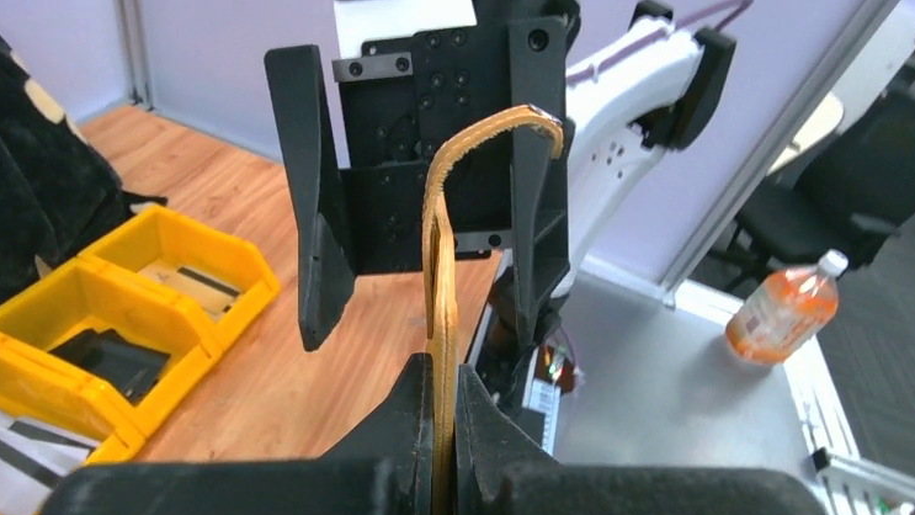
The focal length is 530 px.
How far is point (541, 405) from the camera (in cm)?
68.6
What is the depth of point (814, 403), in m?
0.829
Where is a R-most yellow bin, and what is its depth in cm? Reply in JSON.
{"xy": [163, 244], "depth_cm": 67.2}
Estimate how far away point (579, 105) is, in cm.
38.5
